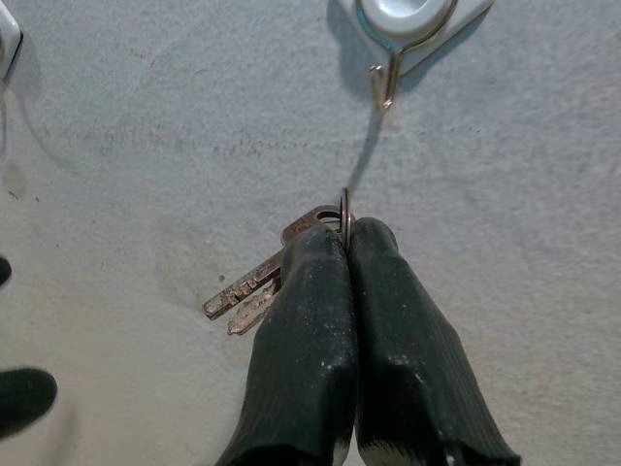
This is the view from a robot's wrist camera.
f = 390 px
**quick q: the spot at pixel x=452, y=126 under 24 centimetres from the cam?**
Yes

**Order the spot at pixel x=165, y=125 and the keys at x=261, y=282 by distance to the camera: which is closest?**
keys at x=261, y=282

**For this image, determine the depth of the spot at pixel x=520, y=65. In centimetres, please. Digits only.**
11.8

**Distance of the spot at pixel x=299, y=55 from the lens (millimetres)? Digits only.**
152

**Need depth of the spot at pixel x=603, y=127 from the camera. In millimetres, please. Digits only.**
113

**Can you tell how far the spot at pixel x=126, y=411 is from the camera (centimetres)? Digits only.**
28.7

